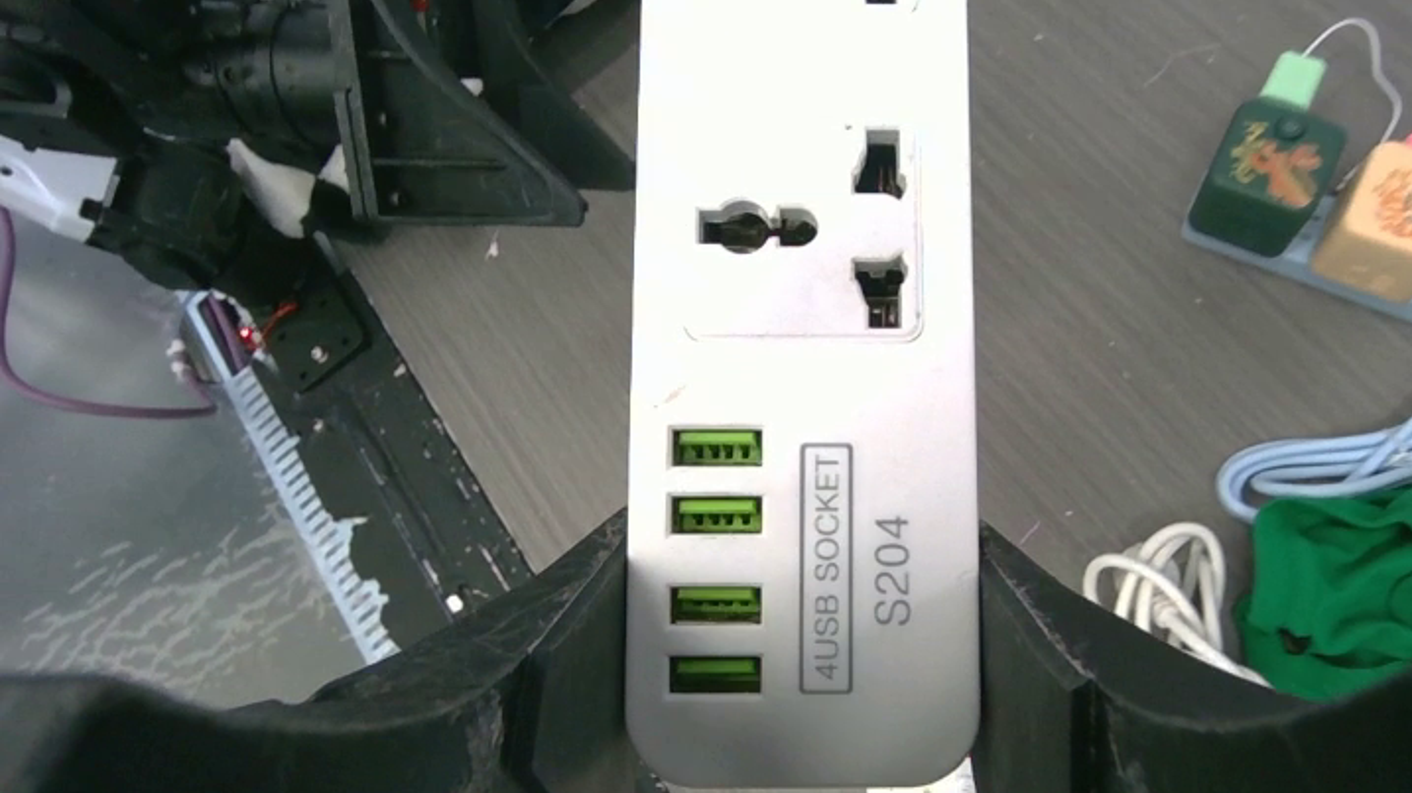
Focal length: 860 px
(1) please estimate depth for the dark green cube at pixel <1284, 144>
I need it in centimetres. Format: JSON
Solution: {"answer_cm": 44.0}
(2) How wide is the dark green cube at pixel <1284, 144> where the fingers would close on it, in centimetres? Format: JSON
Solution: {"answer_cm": 5.7}
